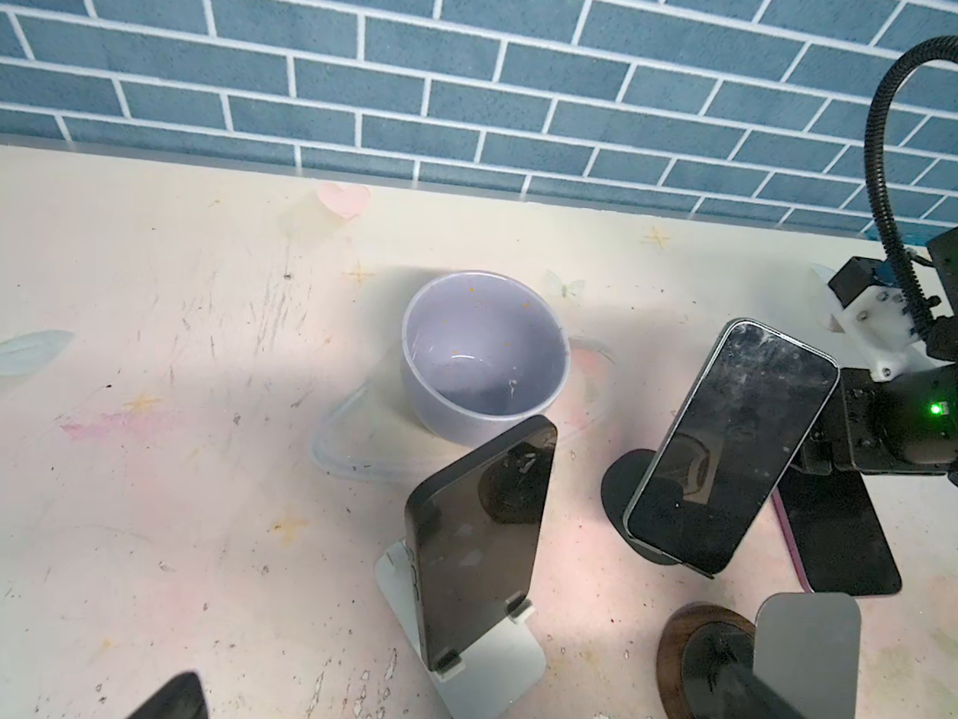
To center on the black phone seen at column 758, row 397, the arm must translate right.
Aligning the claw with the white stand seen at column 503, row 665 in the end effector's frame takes 1.3 inches right and 7.6 inches down.
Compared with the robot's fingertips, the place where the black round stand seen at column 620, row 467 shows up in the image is higher.
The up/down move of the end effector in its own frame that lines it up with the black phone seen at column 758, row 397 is 2.2 inches down.
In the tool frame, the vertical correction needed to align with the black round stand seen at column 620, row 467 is 5.7 inches down.
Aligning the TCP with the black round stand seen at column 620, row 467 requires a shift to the right.
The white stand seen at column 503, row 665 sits 9.8 inches from the gripper's fingertips.
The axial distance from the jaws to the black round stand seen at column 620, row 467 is 10.9 inches.
